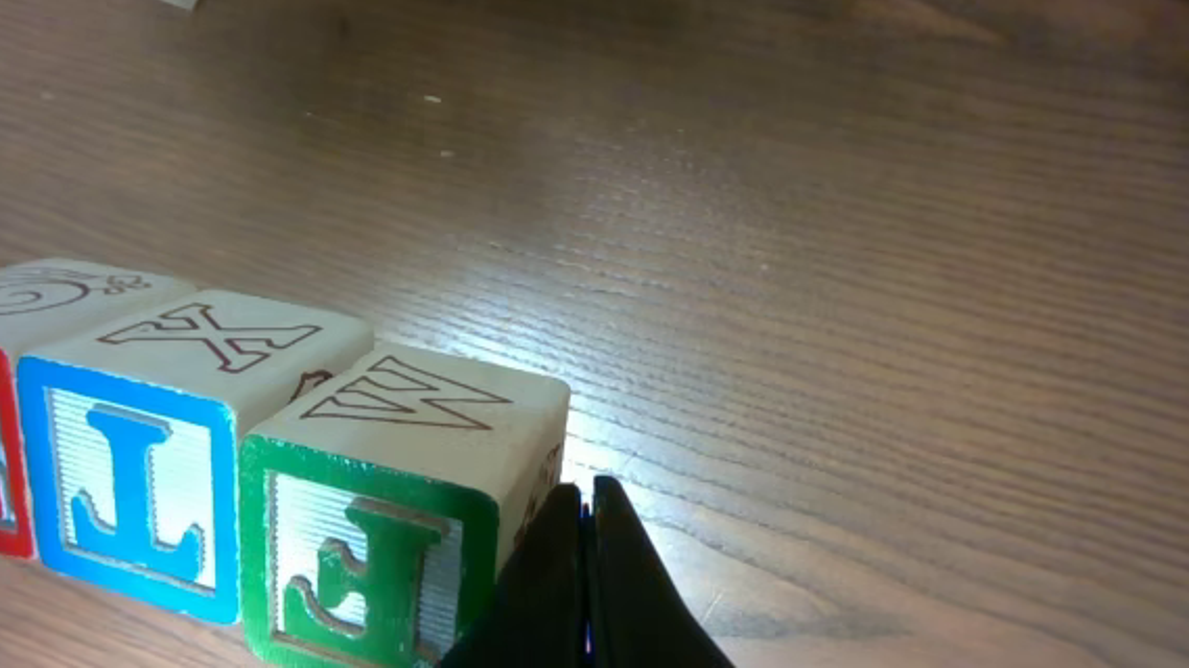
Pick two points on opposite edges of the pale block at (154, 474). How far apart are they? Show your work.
Actual size ≈ 5.2 cm
Opposite edges: (115, 590), (218, 290)
Size in the image = sqrt((218 - 115)^2 + (590 - 290)^2) = 317 px
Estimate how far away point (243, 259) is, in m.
0.23
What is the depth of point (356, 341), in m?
0.12
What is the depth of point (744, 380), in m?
0.21
